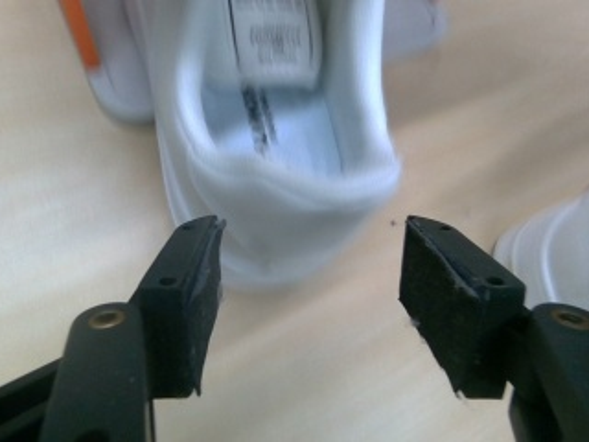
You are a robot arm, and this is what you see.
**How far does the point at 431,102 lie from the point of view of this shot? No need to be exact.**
around 274 millimeters

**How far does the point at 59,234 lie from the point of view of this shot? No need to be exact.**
around 185 millimeters

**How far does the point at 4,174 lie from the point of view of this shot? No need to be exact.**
around 181 millimeters

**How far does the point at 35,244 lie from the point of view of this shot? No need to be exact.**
around 180 millimeters

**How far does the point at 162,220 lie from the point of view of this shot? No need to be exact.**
around 202 millimeters

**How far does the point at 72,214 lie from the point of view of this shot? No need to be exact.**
around 188 millimeters

